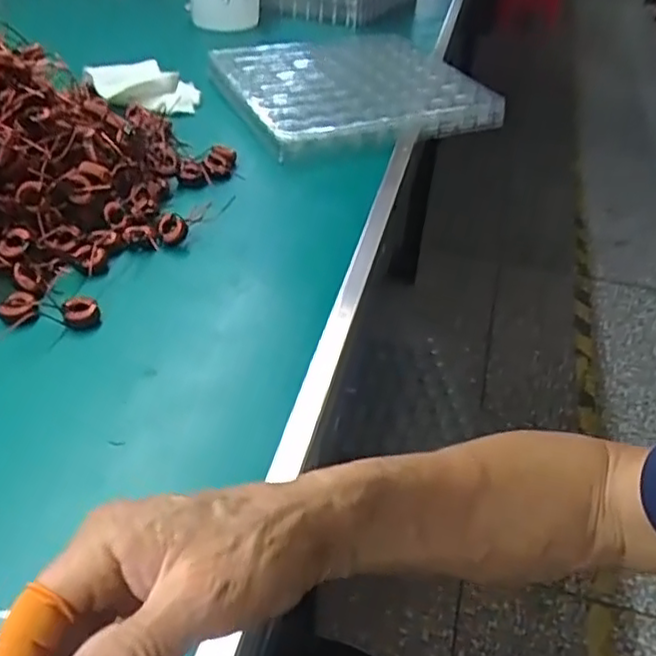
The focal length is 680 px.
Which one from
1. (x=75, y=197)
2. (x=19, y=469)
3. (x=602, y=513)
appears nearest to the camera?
(x=602, y=513)

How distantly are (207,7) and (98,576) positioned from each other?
1.008 m

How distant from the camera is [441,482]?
32.9cm

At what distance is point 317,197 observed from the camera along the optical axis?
0.684 meters

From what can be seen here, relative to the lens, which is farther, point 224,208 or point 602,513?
point 224,208

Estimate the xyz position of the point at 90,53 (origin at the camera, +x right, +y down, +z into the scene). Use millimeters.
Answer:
(-409, -472, 1166)

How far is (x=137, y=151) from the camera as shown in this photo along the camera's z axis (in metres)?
0.622

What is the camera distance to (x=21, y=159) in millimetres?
553

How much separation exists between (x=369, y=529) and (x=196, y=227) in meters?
0.365

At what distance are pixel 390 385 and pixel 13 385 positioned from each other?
29.41 inches

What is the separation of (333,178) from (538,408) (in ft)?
3.120

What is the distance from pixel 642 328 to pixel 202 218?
1446 millimetres

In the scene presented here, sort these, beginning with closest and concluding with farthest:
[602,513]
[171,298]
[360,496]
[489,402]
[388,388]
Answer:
[360,496], [602,513], [171,298], [388,388], [489,402]

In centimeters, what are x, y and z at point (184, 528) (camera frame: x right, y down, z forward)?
(-5.2, 7.3, 24.5)

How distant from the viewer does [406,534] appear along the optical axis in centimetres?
31.3

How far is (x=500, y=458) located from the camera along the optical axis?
0.364m

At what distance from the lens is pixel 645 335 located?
1698 millimetres

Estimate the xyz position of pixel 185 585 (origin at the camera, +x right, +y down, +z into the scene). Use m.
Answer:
(-0.048, 0.087, 0.229)

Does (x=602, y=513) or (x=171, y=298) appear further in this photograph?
(x=171, y=298)

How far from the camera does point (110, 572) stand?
9.33 inches

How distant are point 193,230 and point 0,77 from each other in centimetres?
19.0

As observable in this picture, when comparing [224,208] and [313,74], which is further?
[313,74]

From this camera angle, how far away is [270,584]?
0.245 metres
